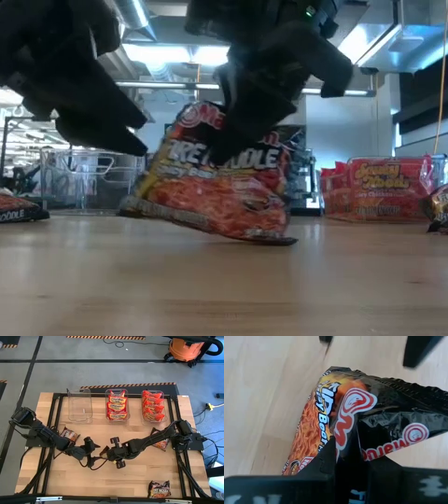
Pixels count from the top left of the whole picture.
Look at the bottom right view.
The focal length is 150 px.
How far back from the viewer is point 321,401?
107 millimetres

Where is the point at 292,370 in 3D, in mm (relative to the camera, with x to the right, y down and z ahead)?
(-47, -53, 160)

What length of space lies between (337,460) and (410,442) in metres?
0.033

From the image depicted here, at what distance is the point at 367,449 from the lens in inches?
2.64

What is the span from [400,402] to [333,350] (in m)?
0.138

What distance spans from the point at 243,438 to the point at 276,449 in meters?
0.031

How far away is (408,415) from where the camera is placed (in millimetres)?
63

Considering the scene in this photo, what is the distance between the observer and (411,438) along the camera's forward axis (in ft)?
0.209

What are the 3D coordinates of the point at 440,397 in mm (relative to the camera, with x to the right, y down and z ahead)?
(47, -10, 71)

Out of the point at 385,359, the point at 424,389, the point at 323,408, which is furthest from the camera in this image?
the point at 385,359

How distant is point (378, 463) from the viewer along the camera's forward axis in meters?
0.069

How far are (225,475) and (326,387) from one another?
0.117 m

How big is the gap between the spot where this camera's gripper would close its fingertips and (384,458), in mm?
40

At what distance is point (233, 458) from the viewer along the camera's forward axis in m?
0.130

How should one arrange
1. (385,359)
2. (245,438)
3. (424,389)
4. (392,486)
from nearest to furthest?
(392,486), (424,389), (245,438), (385,359)

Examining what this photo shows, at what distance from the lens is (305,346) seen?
16.8cm

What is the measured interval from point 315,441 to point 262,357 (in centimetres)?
11.0

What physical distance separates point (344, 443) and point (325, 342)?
0.147 m

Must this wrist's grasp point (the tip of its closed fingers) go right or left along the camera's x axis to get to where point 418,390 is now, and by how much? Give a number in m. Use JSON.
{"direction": "right", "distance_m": 0.037}

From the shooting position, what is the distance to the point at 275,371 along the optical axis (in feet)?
0.504

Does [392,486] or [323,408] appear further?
[323,408]

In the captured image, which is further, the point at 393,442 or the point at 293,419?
the point at 293,419

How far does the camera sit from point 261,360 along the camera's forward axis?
0.492 feet

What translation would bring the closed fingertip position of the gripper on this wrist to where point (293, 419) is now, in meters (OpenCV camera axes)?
(-0.048, -0.019, 0.044)

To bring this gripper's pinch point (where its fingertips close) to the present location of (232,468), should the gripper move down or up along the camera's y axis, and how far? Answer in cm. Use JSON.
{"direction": "down", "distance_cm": 2.5}

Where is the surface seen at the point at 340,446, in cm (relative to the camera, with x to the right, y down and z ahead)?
(0.2, 1.3, 7.4)
